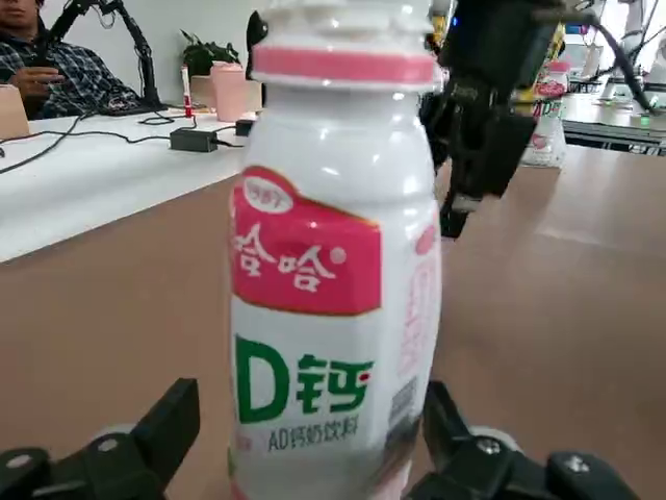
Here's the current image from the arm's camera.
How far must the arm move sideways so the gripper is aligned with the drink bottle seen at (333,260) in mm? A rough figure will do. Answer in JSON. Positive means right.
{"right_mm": 9}

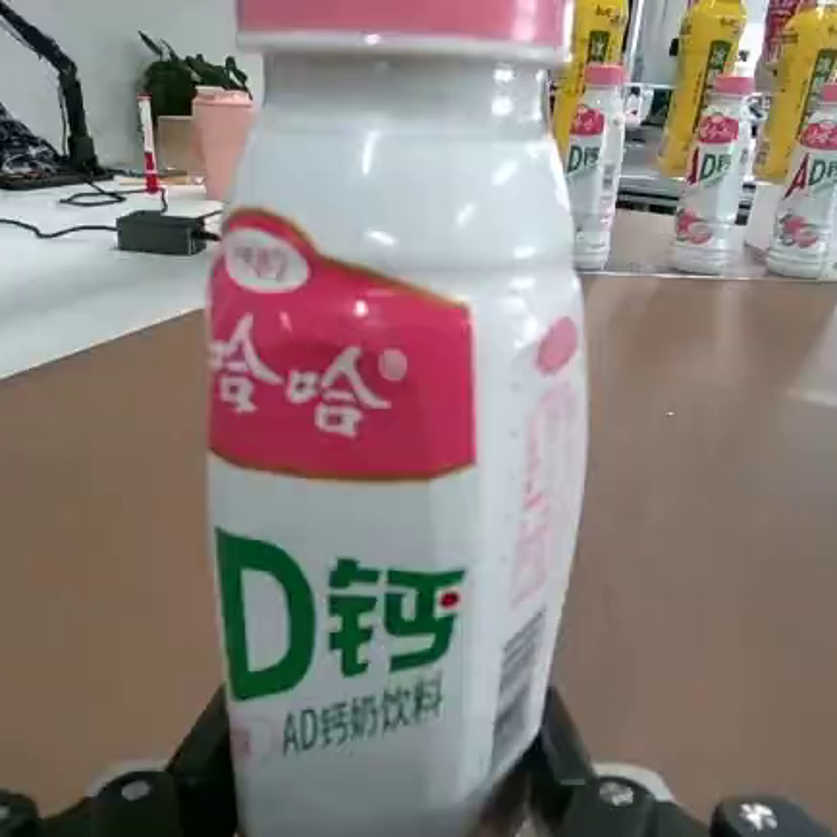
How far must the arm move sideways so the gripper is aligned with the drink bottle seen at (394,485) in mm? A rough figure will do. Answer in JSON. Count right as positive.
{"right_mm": 5}

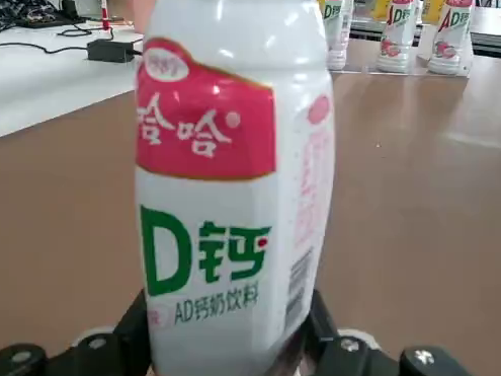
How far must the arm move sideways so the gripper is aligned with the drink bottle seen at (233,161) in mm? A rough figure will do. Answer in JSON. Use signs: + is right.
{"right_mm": 5}

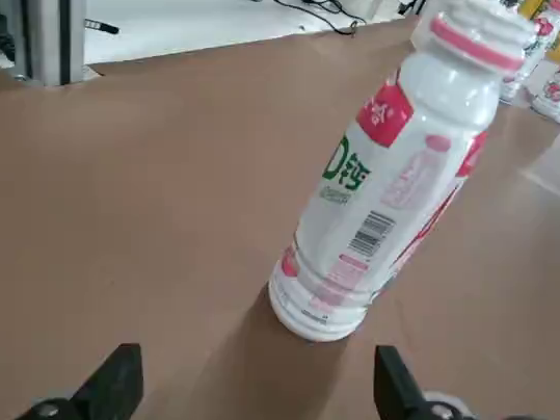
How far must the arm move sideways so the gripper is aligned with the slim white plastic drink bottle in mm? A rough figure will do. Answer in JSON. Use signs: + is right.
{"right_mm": 54}

